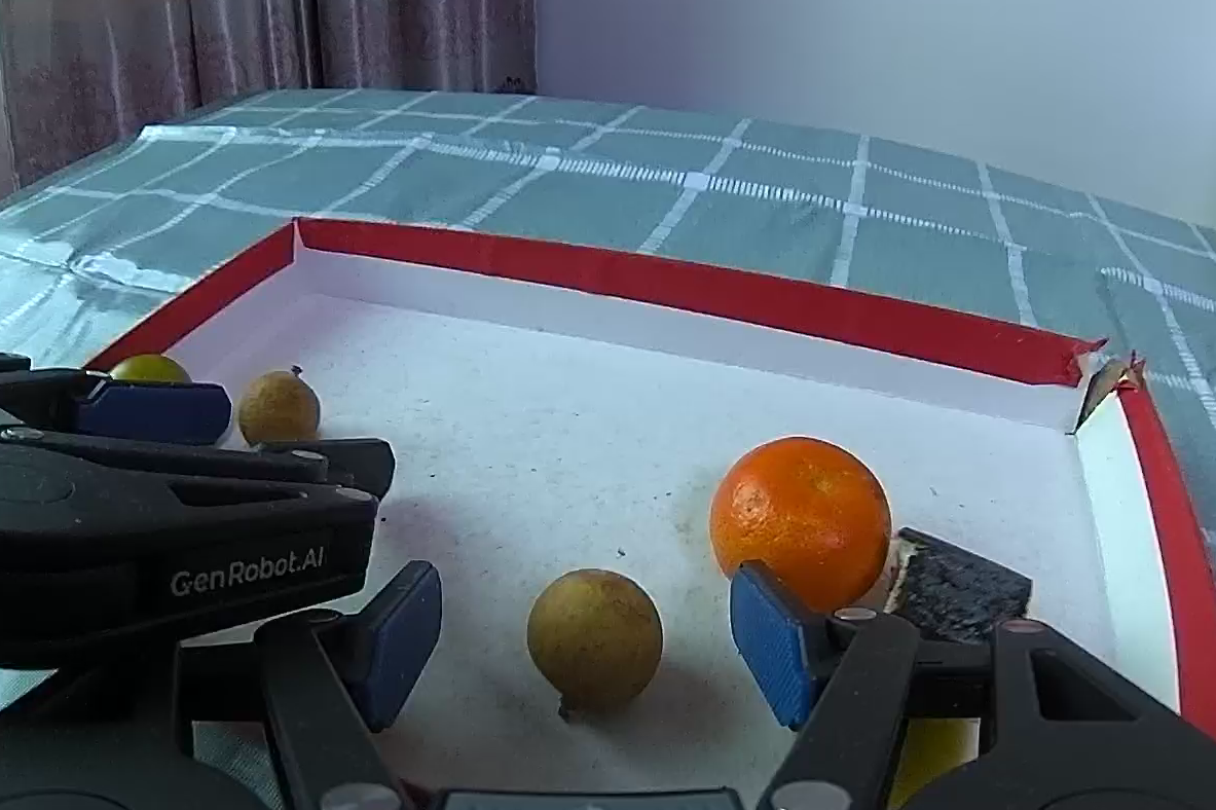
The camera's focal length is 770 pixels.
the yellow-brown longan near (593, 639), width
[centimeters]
Close to 2.8 cm.
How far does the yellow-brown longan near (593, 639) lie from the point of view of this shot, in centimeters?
Maybe 15.1 cm.
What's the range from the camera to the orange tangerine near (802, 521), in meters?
Roughly 0.170 m.
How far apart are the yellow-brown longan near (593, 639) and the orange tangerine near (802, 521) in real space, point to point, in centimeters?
roughly 5.5 cm
